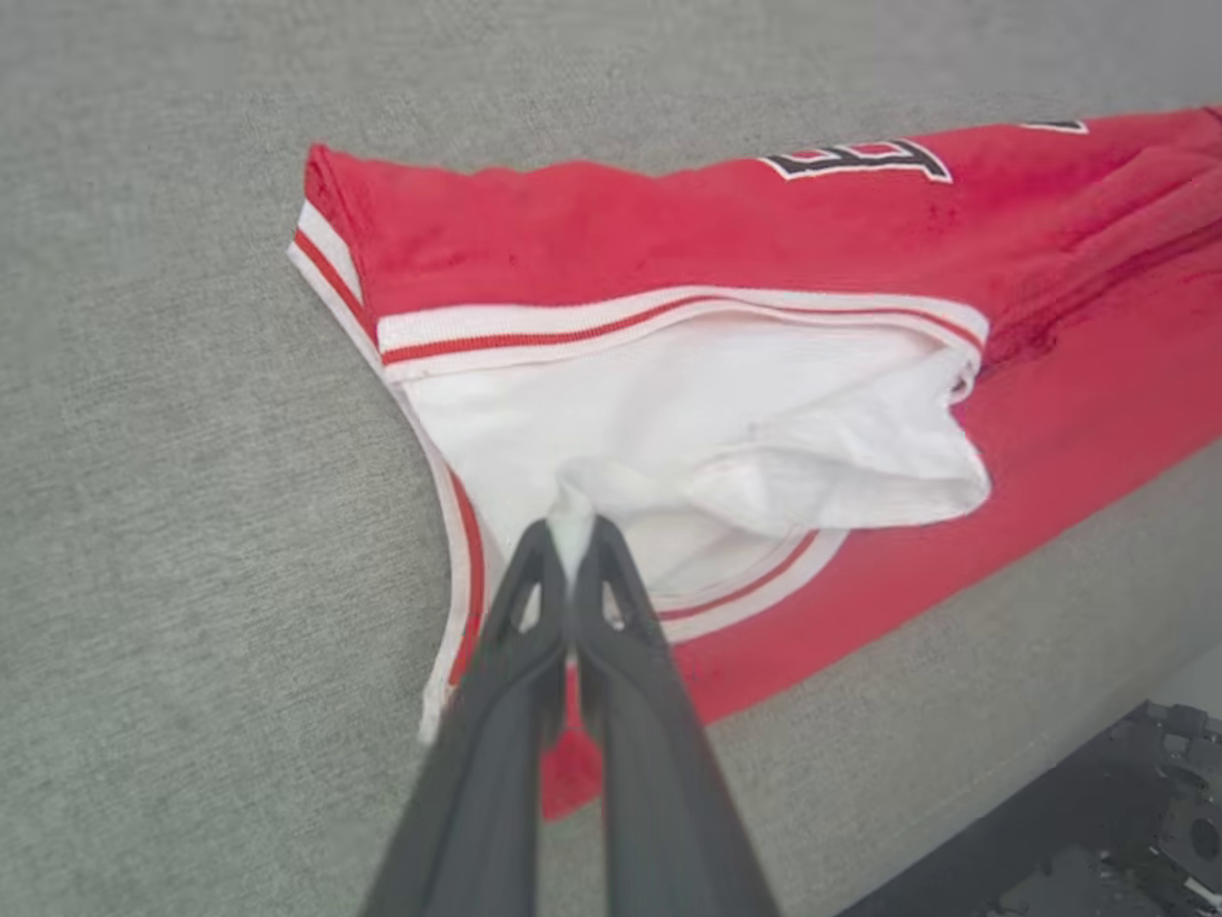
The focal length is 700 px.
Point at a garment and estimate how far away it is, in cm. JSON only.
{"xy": [693, 345], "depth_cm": 19.1}
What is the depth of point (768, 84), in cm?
26.4
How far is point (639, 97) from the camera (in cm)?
25.1
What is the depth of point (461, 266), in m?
0.192
